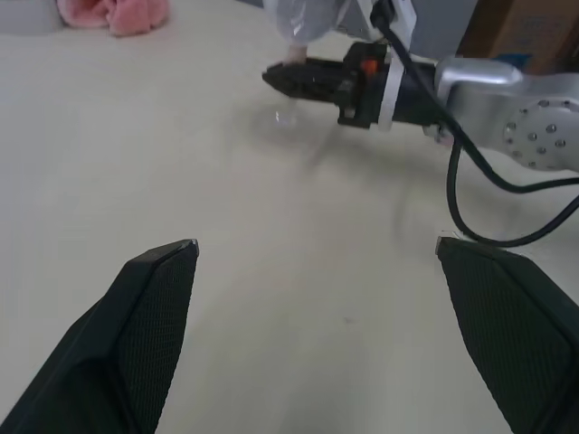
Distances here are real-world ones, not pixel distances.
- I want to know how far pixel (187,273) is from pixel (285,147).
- Looks like 27 centimetres.
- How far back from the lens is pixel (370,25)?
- 26 centimetres from the camera.
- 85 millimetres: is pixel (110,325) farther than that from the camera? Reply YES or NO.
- NO.
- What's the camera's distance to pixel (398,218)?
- I'd estimate 29 centimetres.
